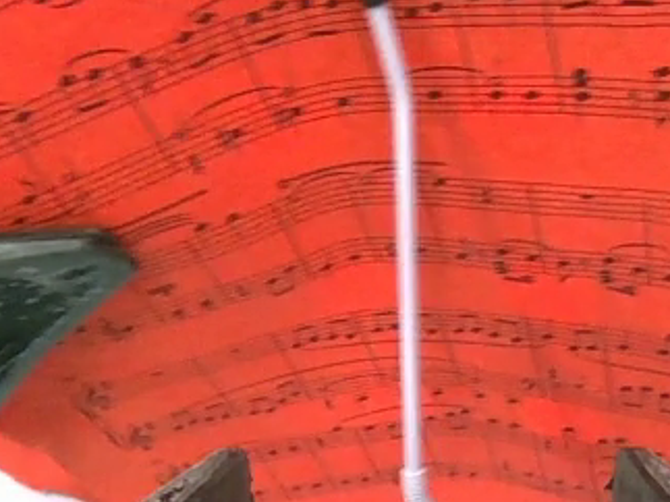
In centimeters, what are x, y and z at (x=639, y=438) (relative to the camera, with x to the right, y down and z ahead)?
(6.9, 4.2, 19.3)

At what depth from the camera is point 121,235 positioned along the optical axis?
17.4 cm

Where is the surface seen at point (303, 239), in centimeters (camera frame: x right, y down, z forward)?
(-0.6, -0.2, 18.3)

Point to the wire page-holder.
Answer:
[399,249]

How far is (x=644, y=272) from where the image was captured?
157 mm

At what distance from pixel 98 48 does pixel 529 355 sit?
0.103 meters

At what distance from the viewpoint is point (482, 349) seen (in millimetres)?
194

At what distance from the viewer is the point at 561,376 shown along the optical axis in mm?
190

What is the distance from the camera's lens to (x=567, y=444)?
0.209m

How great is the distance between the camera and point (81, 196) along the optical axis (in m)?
0.166

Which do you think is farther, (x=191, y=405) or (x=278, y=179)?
(x=191, y=405)

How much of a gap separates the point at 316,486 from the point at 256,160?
0.379 ft

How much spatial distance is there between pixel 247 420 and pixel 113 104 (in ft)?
0.320

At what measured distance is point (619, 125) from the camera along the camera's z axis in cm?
13.8

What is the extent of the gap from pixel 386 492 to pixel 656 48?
162 millimetres

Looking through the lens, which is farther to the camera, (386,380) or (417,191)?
(386,380)

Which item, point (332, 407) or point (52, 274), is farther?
point (332, 407)

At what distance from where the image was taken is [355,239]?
0.182 metres
